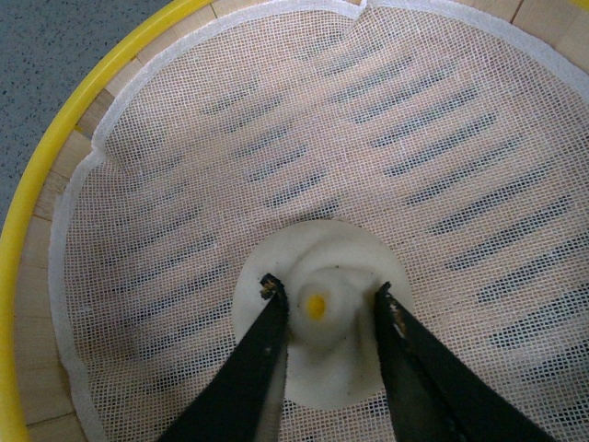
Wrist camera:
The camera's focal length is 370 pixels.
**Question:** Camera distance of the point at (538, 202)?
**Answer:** Roughly 12.5 cm.

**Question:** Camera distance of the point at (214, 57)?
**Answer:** Roughly 15.3 cm.

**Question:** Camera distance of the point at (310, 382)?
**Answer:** Roughly 9.6 cm.

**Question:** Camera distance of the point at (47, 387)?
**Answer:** Roughly 11.6 cm.

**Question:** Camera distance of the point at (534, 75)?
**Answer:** Roughly 13.0 cm.

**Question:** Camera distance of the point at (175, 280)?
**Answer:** Roughly 14.1 cm.

